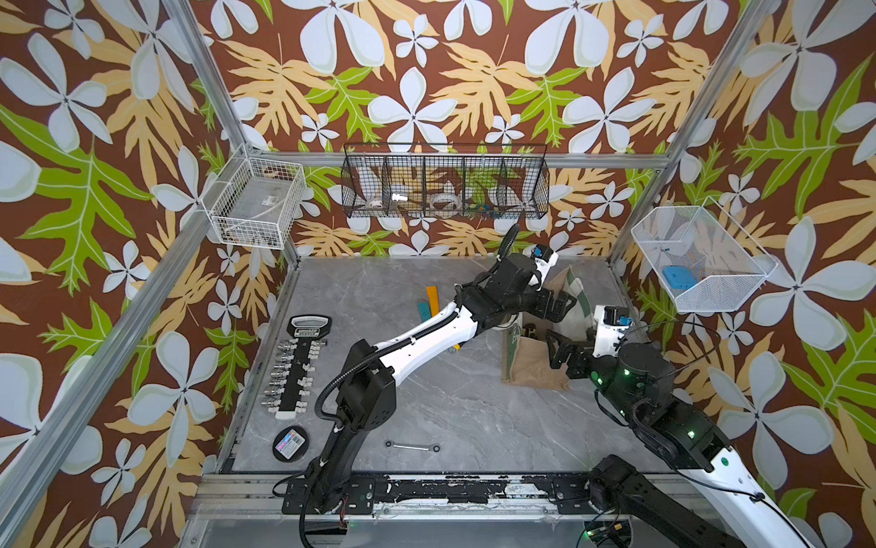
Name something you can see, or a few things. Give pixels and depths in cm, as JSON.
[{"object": "socket set rail", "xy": [283, 396], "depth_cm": 89.6}, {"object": "blue object in basket", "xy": [679, 277], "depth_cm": 81.8}, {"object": "white mesh basket", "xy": [704, 260], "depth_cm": 83.3}, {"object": "black wire basket", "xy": [472, 180], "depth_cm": 97.9}]
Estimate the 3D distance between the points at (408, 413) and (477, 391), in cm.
19.7
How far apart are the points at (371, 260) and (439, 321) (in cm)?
72.9
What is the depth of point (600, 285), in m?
1.154
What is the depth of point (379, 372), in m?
0.540
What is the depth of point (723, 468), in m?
0.439
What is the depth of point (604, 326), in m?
0.574
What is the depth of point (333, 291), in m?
1.129
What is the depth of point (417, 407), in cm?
88.8
